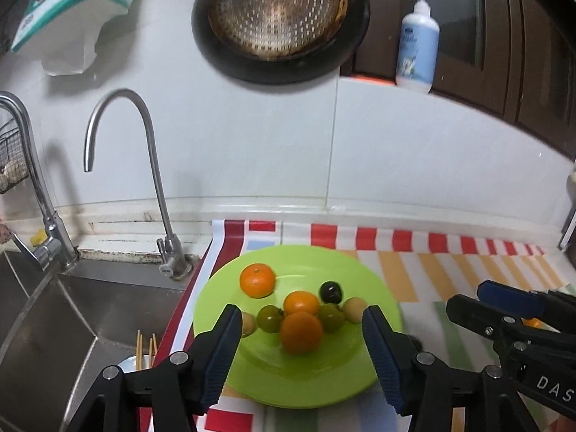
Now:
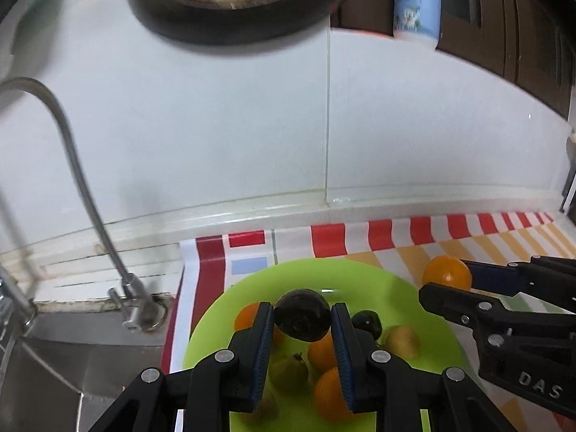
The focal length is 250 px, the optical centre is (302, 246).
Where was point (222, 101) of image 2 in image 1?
[257, 124]
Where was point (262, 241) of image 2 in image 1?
[273, 229]
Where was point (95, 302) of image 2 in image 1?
[135, 255]
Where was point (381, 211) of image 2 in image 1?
[370, 221]
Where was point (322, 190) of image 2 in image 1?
[323, 198]
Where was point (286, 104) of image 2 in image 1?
[302, 131]
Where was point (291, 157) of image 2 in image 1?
[302, 170]
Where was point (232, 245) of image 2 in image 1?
[250, 228]
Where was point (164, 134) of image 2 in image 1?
[212, 140]
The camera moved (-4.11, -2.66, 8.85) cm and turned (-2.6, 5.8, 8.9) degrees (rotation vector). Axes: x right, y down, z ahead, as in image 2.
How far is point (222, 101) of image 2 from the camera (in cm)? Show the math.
Match in image 1: (257, 124)
Lens distortion: too large to triangulate
Depth ≈ 20.4 cm
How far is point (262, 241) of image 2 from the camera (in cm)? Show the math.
Match in image 1: (273, 229)
Lens distortion: small
Without the rotation = (273, 229) rotated by (2.6, -5.8, -8.9) degrees = (244, 224)
Parallax in x = 244 − 262 = -18 px
Pixels from centre = 244 − 302 = -58 px
Depth = (focal length × move right − pixels from centre × move ahead) / parallax = (250 × (-4.11) − (-58) × 8.85) / (-18) = (-1027.5 − (-513.3)) / (-18) = -514.2 / (-18) = 28.6 cm
